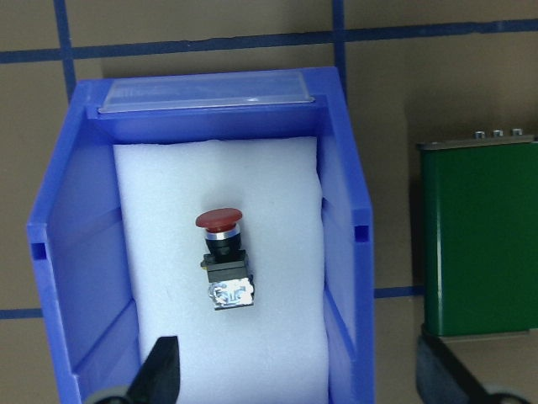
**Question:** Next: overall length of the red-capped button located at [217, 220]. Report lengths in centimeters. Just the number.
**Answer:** 3.7

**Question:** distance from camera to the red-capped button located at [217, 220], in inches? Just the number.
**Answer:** 12.3

